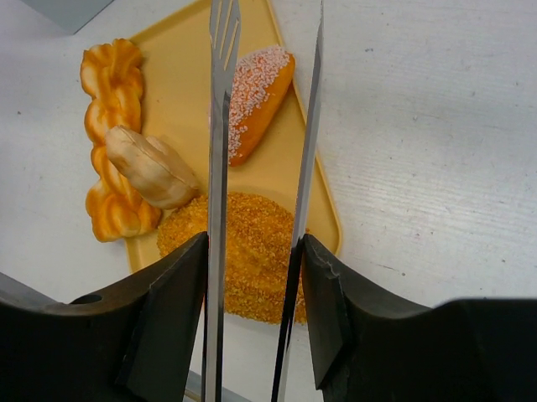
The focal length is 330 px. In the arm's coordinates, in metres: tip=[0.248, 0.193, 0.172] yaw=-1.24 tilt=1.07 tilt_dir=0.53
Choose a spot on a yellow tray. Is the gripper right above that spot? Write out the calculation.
Yellow tray: at (174, 45)
Where the gripper would land: (320, 248)
Gap right in the image: about -0.158 m
Gap up in the image: about 0.224 m
Image right, in the arm's axes = (cos(yaw), sin(yaw)) = (cos(-1.24), sin(-1.24)) = (0.325, -0.946)
Image up, in the arm's axes = (-sin(yaw), cos(yaw)) = (0.946, 0.325)
Move = gap right * image right + gap up * image up = -0.158 * (0.325, -0.946) + 0.224 * (0.946, 0.325) = (0.161, 0.222) m
Target = tip + move = (0.248, 0.193) + (0.161, 0.222) = (0.409, 0.415) m
Distance to move = sqrt(0.161^2 + 0.222^2) = 0.274 m
Lined up (within 0.02 m)? 0.274 >= 0.02, so no
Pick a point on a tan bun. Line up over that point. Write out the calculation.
Tan bun: at (153, 167)
Where the gripper would land: (320, 248)
Gap right in the image: about -0.107 m
Gap up in the image: about 0.058 m
Image right, in the arm's axes = (cos(yaw), sin(yaw)) = (cos(-1.24), sin(-1.24)) = (0.325, -0.946)
Image up, in the arm's axes = (-sin(yaw), cos(yaw)) = (0.946, 0.325)
Move = gap right * image right + gap up * image up = -0.107 * (0.325, -0.946) + 0.058 * (0.946, 0.325) = (0.020, 0.120) m
Target = tip + move = (0.248, 0.193) + (0.020, 0.120) = (0.268, 0.313) m
Distance to move = sqrt(0.020^2 + 0.120^2) = 0.122 m
Lined up before the move (within 0.02 m)? 0.122 >= 0.02, so no
